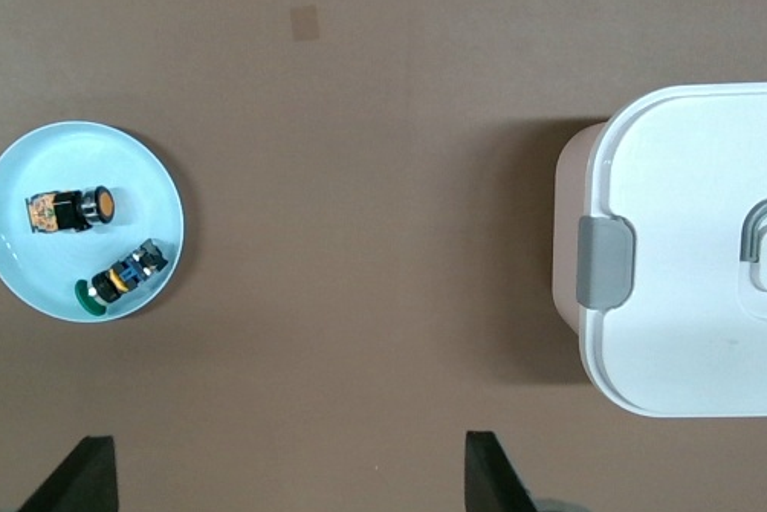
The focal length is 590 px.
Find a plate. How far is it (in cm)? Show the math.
Pixel: (16, 260)
Opposite edges: (81, 121), (81, 321)
Span in the image = 321 - 121 = 200 px
True span: about 18.5 cm
Distance from the camera = focal length * true span / span in the image = 590 * 18.5 / 200 = 54.6 cm
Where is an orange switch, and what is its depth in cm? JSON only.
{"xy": [71, 210], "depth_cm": 52.0}
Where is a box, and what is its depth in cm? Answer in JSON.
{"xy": [692, 245], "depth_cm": 41.5}
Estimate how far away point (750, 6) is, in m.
0.53
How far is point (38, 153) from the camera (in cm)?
54.4
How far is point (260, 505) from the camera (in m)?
0.59
